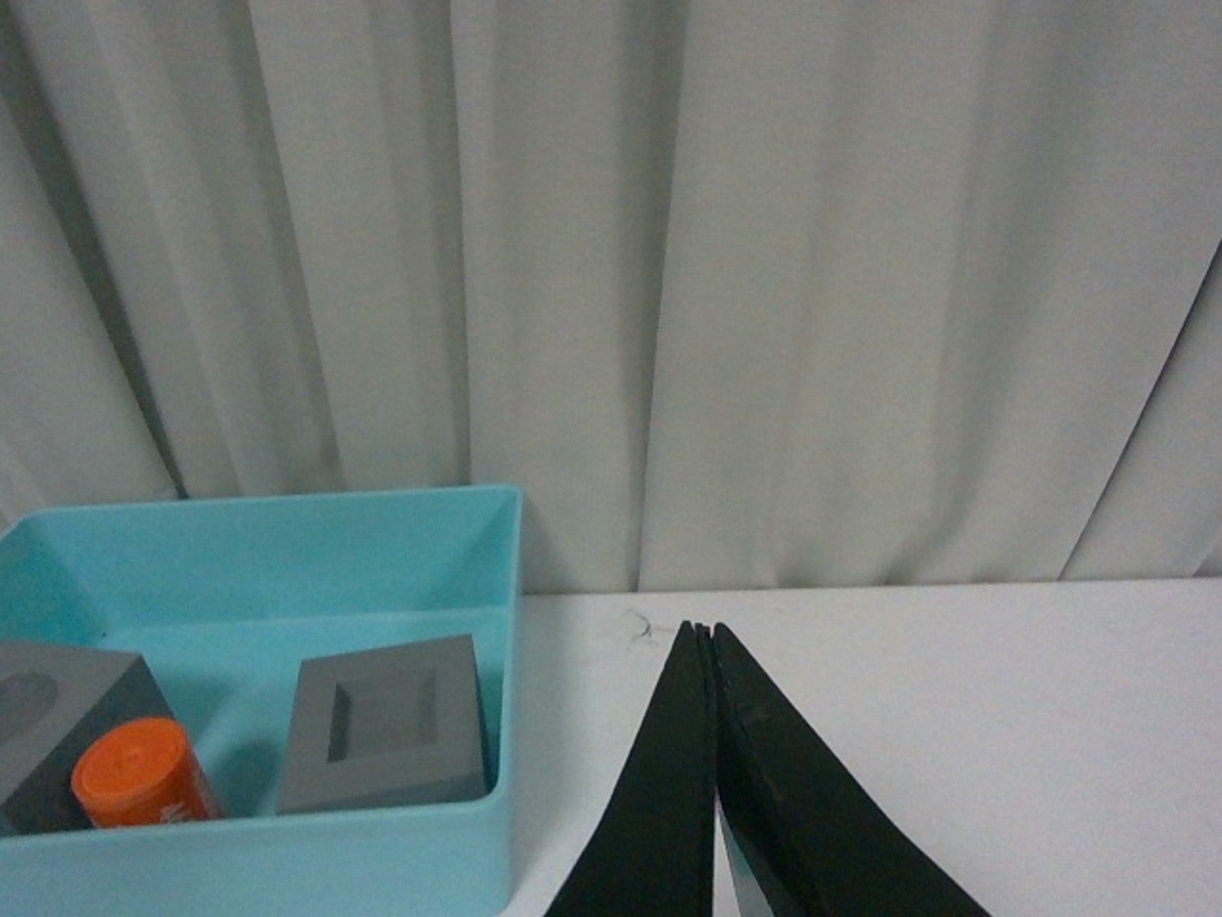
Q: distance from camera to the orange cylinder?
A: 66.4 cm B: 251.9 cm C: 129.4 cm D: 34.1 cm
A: D
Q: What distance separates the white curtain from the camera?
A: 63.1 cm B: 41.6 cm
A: B
